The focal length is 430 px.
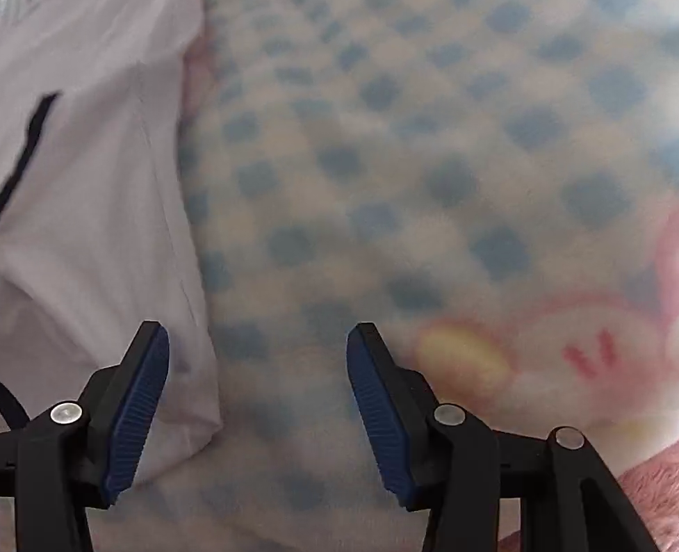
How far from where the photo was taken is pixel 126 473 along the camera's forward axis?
0.072 m

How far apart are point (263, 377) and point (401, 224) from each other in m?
0.063

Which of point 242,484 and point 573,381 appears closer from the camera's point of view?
point 573,381

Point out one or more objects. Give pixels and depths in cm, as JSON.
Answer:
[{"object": "bedspread", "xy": [465, 118], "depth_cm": 13.6}]

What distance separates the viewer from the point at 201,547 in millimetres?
119

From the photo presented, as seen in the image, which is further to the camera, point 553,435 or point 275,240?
point 275,240

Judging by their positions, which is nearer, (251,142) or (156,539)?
(156,539)

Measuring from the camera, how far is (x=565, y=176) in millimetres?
109

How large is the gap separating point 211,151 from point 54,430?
0.440 ft

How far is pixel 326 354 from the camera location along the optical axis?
0.415 feet

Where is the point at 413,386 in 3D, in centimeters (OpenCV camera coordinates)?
(1.7, 2.4, 9.2)

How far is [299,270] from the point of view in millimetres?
138

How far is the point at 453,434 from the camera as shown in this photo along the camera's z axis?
7.7 centimetres

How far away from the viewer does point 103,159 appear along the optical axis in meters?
0.154

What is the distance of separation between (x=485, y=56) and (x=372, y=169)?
2.46 inches

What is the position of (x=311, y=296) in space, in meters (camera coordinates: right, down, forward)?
(-0.009, 0.006, 0.134)

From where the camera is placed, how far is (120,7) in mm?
253

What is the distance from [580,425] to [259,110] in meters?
0.168
